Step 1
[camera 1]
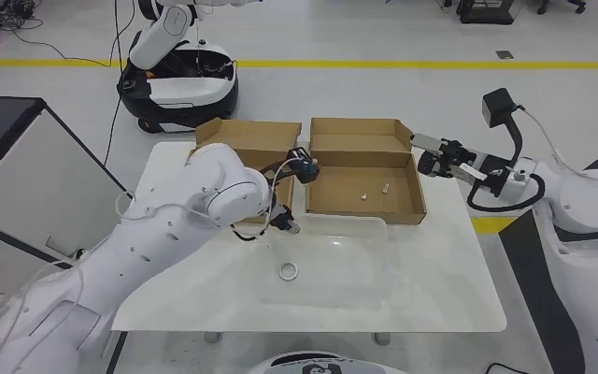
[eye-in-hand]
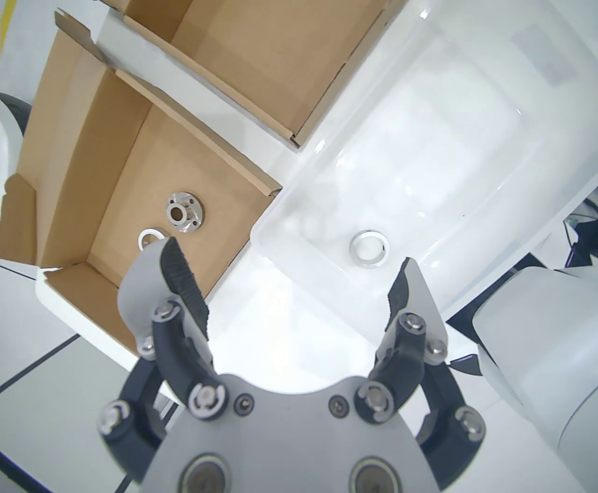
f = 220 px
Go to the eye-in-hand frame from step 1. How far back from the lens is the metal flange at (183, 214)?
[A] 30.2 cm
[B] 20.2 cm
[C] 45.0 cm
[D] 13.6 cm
[A] 30.2 cm

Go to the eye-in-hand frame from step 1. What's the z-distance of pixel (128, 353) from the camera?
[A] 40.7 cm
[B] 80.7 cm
[A] 40.7 cm

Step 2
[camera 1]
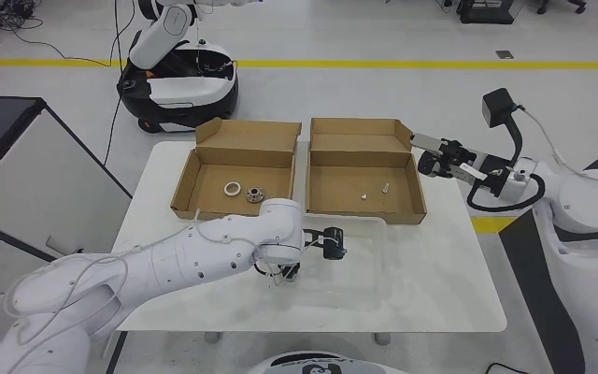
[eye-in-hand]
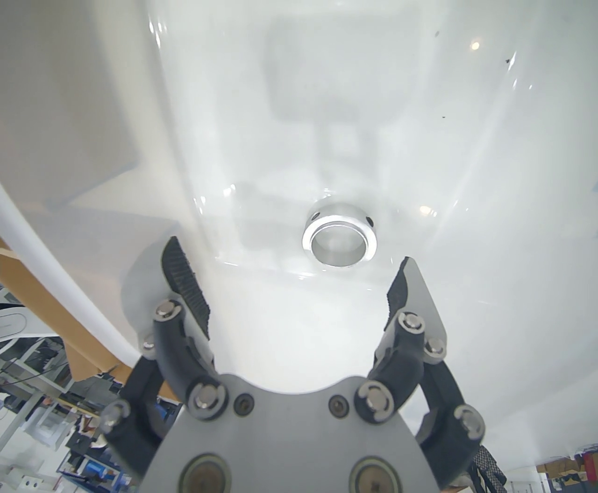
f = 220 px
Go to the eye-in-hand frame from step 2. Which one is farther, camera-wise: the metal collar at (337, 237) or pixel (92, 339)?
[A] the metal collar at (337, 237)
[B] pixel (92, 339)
[B] pixel (92, 339)

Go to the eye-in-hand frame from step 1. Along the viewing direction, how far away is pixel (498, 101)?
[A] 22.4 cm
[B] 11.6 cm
[A] 22.4 cm

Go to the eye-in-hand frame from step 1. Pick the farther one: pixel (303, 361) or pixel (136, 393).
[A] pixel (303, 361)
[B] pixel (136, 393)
[A] pixel (303, 361)

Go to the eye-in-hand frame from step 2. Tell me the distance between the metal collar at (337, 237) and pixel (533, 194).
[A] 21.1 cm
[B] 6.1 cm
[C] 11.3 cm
[C] 11.3 cm

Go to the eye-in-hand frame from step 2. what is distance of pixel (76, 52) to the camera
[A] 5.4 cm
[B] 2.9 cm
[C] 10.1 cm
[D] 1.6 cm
[C] 10.1 cm

